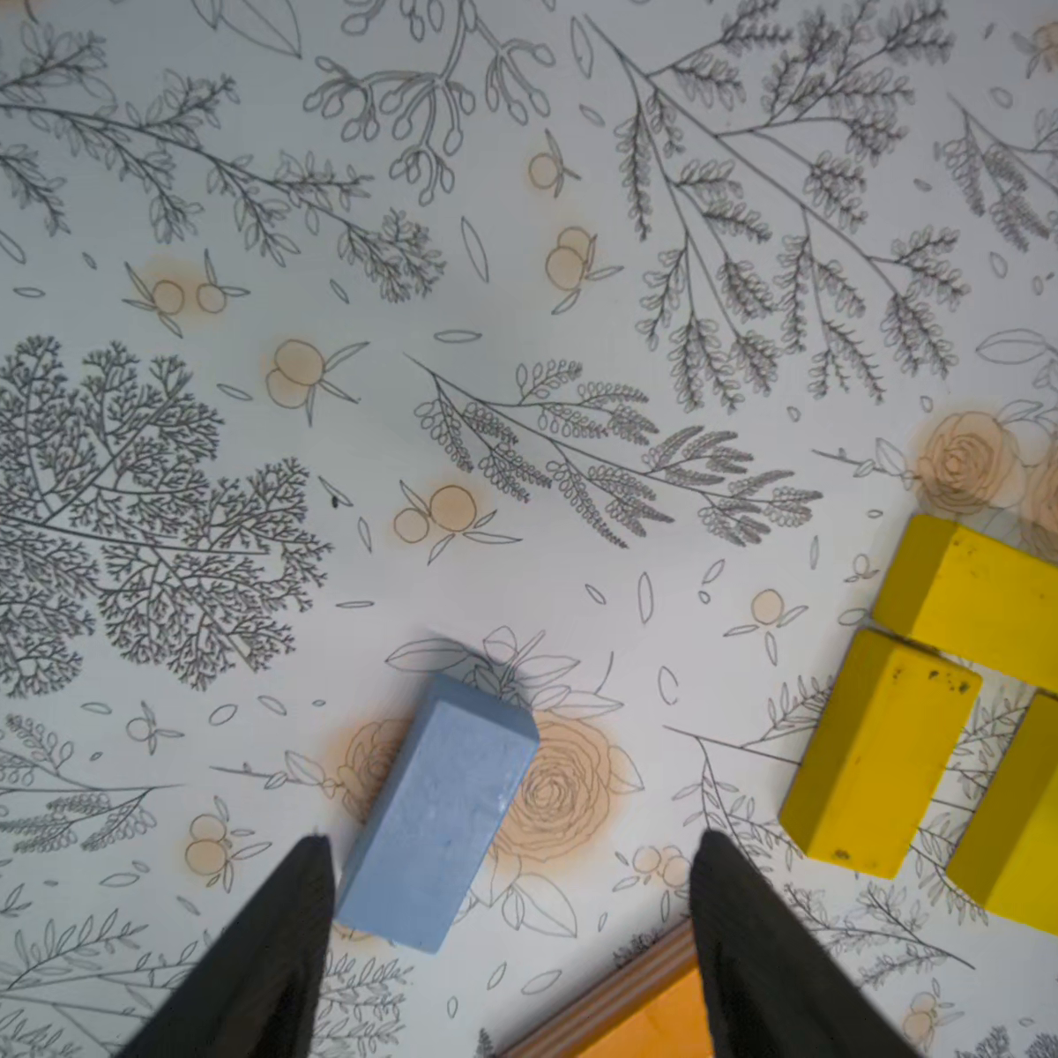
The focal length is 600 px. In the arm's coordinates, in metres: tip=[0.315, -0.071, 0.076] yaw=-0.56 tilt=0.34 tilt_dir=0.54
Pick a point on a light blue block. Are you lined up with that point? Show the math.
Light blue block: pixel (440, 810)
Where the gripper would land: (470, 716)
Gap right in the picture ≈ -0.007 m
Gap up in the picture ≈ -0.022 m
Picture right, in the arm's axes = (cos(yaw), sin(yaw)) = (cos(-0.56), sin(-0.56)) = (0.847, -0.531)
Picture up, in the arm's axes = (-sin(yaw), cos(yaw)) = (0.531, 0.847)
Move = gap right * picture right + gap up * picture up = -0.007 * (0.847, -0.531) + (-0.022) * (0.531, 0.847) = (-0.018, -0.015) m
New position = tip + move = (0.315, -0.071) + (-0.018, -0.015) = (0.297, -0.086) m
Length of the move = sqrt((-0.018)^2 + (-0.015)^2) = 0.023 m
Lined up (within 0.02 m)? 0.023 >= 0.02, so no
